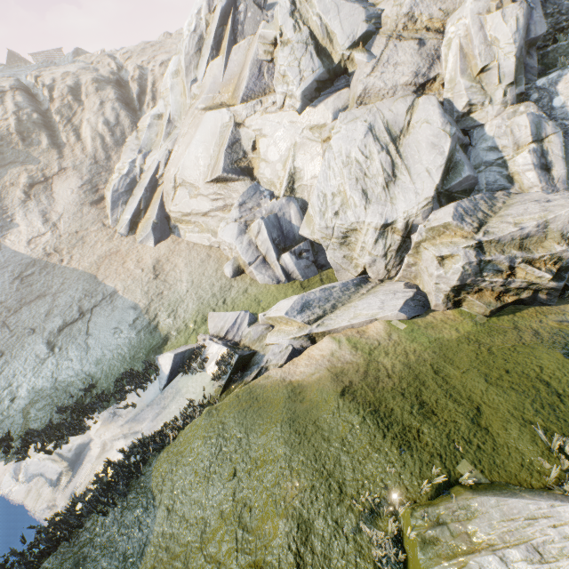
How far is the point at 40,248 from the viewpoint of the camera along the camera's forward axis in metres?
16.1

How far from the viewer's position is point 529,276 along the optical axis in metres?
6.70

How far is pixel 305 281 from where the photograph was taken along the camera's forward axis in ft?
36.4

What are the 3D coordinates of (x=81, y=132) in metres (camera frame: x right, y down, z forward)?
(-16.14, -12.05, 22.61)

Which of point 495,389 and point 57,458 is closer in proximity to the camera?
point 495,389

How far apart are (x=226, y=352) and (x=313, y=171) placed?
27.5ft

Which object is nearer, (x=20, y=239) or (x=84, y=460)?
(x=84, y=460)

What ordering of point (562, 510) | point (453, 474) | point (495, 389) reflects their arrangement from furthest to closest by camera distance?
point (495, 389), point (453, 474), point (562, 510)

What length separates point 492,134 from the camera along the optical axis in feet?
29.2

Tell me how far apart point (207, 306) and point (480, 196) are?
973 centimetres

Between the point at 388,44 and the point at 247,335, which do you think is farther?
the point at 388,44

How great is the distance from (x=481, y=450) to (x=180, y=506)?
18.2 ft

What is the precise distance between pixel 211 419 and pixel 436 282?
21.7 ft

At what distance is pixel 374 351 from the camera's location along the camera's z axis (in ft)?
23.6

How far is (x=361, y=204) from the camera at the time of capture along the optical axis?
938cm

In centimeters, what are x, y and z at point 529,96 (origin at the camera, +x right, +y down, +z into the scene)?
(782, -600, 908)

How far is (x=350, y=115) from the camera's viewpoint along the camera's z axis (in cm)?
1142

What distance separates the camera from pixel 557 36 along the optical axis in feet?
29.5

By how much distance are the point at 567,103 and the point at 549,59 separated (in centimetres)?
185

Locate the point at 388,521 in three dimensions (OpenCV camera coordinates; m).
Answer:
(1.50, 3.43, 4.12)

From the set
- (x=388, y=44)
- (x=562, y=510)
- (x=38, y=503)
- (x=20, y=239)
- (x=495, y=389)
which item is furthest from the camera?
(x=20, y=239)

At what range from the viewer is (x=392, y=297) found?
27.4ft

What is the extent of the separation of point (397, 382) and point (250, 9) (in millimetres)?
20243
